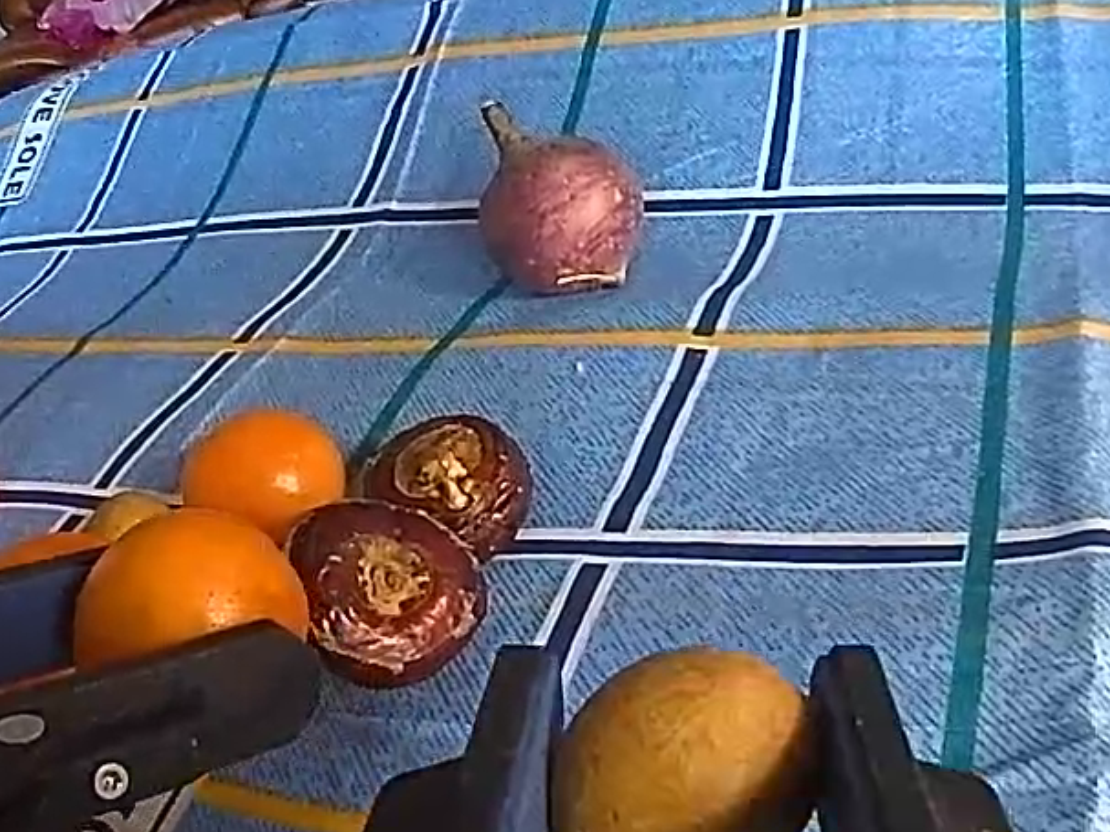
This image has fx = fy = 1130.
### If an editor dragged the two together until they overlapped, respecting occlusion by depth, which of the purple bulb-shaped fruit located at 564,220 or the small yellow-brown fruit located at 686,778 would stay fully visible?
the small yellow-brown fruit

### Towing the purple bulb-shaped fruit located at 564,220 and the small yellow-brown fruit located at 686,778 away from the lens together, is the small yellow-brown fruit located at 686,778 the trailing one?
yes

